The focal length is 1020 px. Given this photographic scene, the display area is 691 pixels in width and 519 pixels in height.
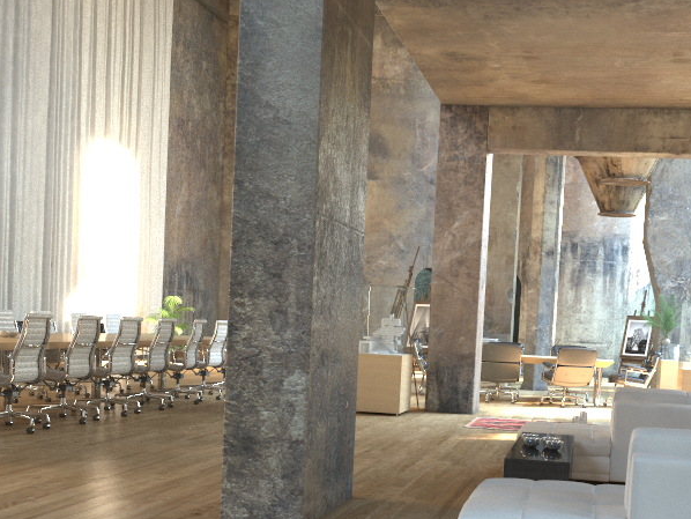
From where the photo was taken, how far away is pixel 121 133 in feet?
72.3

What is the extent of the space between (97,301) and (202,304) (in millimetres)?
6067

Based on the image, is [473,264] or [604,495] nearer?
[604,495]

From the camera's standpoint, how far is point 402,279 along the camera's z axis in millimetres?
26827

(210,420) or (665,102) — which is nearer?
(210,420)

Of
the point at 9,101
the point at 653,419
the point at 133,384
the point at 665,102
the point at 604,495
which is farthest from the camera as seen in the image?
the point at 9,101

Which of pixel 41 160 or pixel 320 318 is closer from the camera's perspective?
pixel 320 318

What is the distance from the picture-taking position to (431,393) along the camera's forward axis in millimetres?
12748

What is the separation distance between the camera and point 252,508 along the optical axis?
17.1 ft

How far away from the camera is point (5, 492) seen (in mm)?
5957

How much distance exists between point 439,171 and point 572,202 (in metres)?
13.5

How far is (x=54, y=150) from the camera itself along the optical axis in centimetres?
1945

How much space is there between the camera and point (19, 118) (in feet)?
59.8

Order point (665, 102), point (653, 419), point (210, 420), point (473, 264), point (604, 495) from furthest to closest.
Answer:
point (473, 264) → point (665, 102) → point (210, 420) → point (653, 419) → point (604, 495)

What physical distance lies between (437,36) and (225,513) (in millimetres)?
6068

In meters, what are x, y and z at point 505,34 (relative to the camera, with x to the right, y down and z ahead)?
(1.51, -2.09, 9.77)

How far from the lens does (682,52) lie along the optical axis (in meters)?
9.91

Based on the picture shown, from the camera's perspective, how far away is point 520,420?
1202cm

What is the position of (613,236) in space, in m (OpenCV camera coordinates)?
(6.77, -0.60, 25.52)

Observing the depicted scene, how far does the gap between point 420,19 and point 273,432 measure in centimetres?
537

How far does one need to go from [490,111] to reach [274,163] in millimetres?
7925

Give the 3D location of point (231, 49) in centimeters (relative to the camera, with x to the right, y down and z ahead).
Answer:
(-297, -552, 2841)

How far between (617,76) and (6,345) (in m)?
6.71
